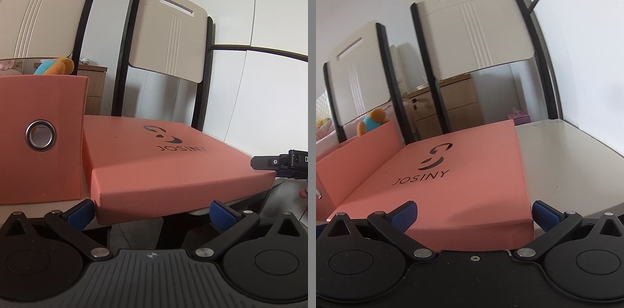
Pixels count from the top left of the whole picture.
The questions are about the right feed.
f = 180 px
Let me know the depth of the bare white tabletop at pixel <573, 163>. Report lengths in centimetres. 22.6 cm
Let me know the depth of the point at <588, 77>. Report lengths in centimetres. 24.5 cm
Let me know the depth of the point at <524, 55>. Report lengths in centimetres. 41.0 cm
